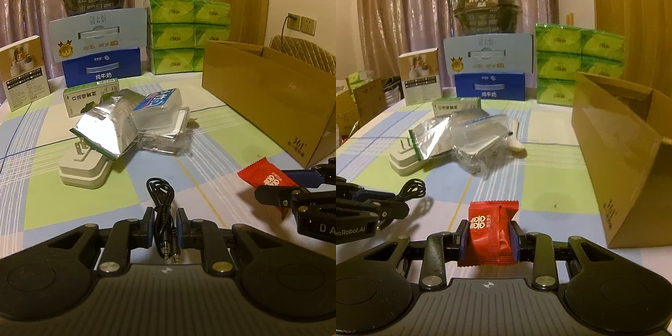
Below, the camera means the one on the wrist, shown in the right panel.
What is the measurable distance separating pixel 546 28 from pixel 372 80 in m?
1.25

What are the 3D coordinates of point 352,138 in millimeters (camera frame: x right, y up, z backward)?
(-420, 90, -418)

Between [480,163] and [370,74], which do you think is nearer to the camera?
[480,163]

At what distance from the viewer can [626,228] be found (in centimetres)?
15.3

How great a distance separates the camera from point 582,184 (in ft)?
0.87

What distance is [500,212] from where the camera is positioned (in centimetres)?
14.1

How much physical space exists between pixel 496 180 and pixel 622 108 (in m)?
0.19

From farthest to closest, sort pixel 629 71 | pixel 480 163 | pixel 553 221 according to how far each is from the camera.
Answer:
pixel 629 71 → pixel 480 163 → pixel 553 221

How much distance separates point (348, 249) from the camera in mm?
161

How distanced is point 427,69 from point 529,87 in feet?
1.11

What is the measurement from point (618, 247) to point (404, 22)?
1844 millimetres

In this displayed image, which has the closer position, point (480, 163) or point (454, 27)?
point (480, 163)

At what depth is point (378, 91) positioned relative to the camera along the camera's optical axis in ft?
3.57

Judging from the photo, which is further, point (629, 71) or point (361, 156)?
point (629, 71)

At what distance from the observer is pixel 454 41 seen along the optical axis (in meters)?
0.49

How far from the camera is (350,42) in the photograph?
112.7cm

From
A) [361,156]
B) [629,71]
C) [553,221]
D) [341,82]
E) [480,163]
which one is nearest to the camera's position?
[553,221]

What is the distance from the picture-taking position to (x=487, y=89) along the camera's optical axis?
1.864ft

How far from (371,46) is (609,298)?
6.888 ft

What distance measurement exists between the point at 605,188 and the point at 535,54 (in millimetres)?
439

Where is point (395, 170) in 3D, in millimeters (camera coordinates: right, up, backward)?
(-180, -3, -288)

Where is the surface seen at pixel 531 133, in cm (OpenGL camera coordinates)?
(5.7, 7.1, -39.5)

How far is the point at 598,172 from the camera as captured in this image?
0.774 ft
